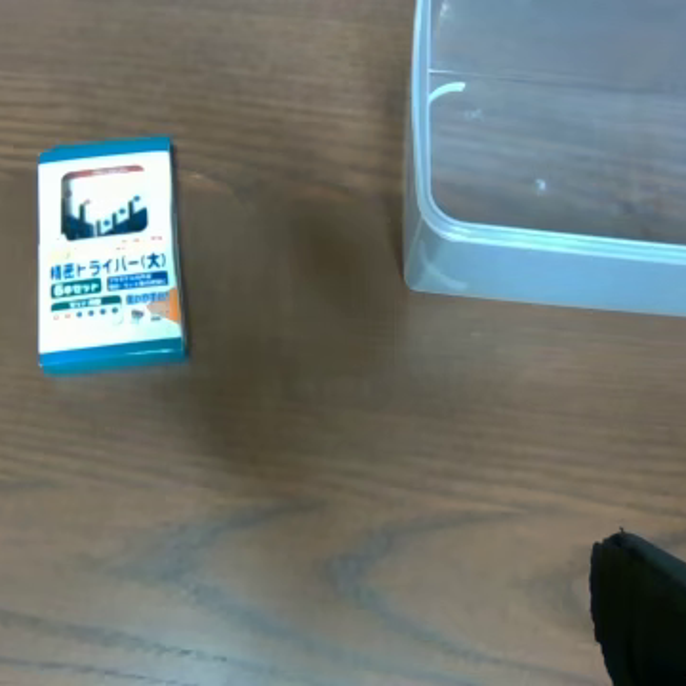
(1) Is the robot's tool lined up with the blue-and-white box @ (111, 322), allowing 2 in of error?
Solution: No.
(2) Operator check: the container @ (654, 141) left or right of TCP?
Solution: right
(3) What forward advance puts the fingertips level with the container (inches)? Roughly is fine.
Solution: 14
(4) How far does the blue-and-white box lie from the point of view of this shot (inches)? Roughly is fine.
Solution: 13
